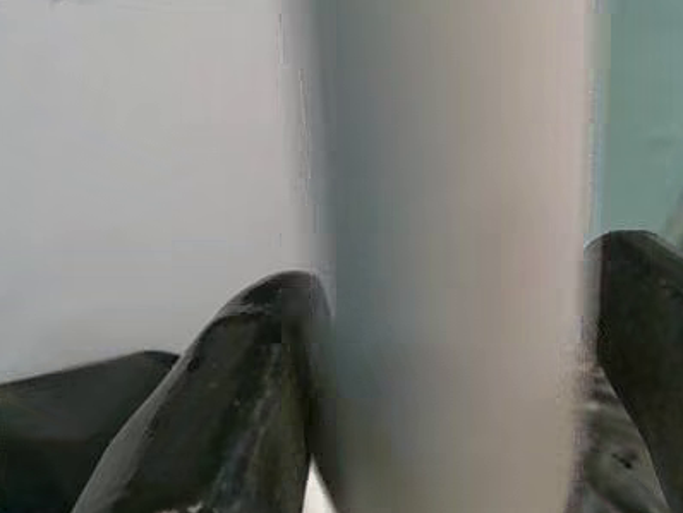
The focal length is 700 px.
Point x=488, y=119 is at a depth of 7cm.
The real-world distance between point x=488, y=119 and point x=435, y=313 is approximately 2cm.
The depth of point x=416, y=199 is 7cm.
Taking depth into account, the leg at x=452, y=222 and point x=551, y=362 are 2cm apart.
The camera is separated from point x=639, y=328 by 8cm.
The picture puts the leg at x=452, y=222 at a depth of 7cm.
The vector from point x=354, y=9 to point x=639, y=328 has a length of 5cm.
